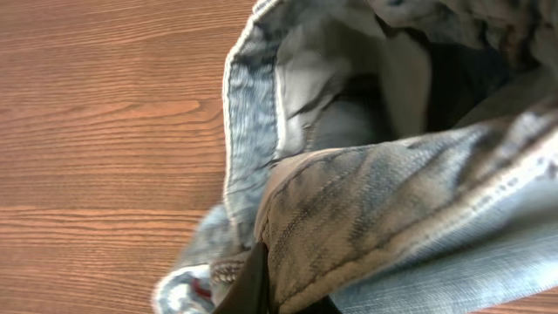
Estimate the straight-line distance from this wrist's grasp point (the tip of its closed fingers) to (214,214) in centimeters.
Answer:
21.0

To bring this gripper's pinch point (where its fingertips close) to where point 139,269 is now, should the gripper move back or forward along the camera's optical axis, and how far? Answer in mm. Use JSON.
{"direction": "forward", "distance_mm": 205}

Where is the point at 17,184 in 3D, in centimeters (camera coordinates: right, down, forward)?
(-31.5, 3.2, 33.6)

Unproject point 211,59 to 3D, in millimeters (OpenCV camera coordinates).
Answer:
(-79, -114, 327)

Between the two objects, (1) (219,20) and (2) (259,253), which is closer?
(2) (259,253)

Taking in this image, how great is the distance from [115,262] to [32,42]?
30.7cm

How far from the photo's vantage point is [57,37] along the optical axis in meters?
0.36

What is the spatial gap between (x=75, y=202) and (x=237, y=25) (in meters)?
0.28

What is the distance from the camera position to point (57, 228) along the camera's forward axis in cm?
32.0

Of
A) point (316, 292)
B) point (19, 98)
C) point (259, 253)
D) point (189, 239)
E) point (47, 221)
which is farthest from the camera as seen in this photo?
point (19, 98)

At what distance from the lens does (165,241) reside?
30.1cm

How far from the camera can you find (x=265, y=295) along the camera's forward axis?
0.06m

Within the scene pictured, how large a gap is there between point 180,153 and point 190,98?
0.214ft

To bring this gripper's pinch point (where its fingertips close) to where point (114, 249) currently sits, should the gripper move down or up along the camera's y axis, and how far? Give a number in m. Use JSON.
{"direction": "down", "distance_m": 0.067}

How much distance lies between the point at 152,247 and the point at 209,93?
0.588 ft

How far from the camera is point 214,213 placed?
29.3 cm

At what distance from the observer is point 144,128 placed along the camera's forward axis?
1.067 ft

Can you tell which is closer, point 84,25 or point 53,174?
point 53,174

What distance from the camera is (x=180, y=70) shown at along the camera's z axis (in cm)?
33.1

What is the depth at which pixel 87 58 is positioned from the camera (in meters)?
0.35

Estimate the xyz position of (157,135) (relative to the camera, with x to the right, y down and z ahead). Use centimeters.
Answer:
(-14.0, -2.6, 32.2)

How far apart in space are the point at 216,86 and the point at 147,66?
0.303ft

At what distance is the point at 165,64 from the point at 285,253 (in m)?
0.32

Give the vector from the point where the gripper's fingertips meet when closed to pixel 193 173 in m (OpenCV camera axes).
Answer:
(-0.093, -0.017, 0.214)

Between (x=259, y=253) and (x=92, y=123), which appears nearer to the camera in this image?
(x=259, y=253)

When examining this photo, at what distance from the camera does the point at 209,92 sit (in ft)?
1.05

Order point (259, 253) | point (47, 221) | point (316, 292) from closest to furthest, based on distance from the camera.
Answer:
1. point (316, 292)
2. point (259, 253)
3. point (47, 221)
